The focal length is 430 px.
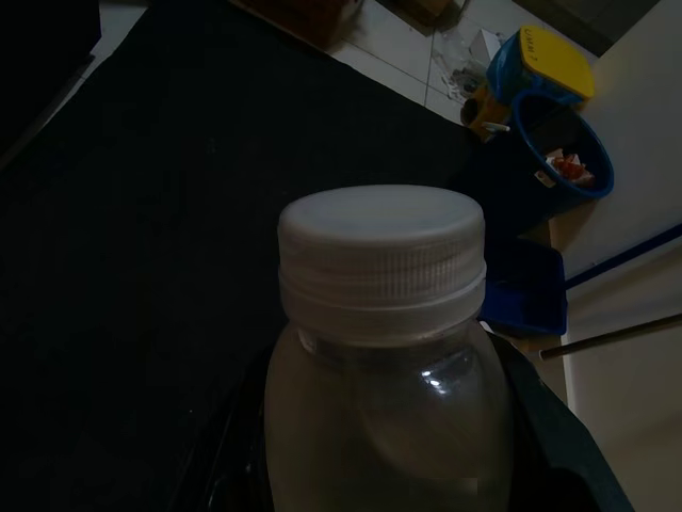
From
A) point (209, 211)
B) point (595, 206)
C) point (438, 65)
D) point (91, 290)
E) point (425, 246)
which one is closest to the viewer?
point (425, 246)

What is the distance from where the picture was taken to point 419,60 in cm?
81.6

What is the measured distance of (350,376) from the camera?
0.063 metres

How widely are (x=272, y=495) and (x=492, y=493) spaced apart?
0.118 feet

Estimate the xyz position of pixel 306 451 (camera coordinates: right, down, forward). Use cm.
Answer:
(-0.6, 3.2, 6.8)

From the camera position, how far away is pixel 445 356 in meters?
0.065

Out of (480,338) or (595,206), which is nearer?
(480,338)

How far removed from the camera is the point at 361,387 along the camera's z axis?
0.207 ft

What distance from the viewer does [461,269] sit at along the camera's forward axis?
0.065m

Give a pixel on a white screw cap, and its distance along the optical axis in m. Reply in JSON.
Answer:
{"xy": [380, 262], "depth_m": 0.061}

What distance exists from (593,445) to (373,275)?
45 millimetres

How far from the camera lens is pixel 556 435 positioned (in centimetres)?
6.7

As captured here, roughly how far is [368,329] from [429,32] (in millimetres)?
927

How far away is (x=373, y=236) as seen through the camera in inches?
2.40

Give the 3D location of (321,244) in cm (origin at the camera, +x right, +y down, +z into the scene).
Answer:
(-0.3, -0.1, 6.0)

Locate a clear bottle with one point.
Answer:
(383,394)

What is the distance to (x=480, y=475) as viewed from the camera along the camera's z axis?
0.223 feet

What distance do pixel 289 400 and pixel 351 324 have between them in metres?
0.018
